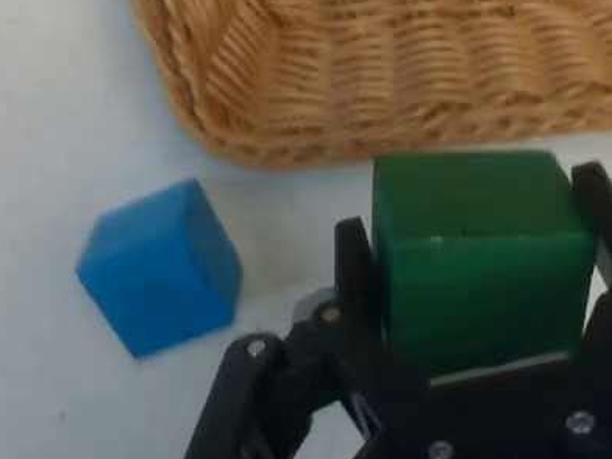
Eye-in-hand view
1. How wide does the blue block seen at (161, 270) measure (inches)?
Maybe 2.6 in.
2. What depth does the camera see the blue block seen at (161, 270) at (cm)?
It's roughly 38.3 cm from the lens.
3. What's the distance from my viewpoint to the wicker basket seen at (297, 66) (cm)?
Maybe 36.6 cm.
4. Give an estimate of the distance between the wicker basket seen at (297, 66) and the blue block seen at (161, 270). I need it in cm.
Looks like 9.7 cm.
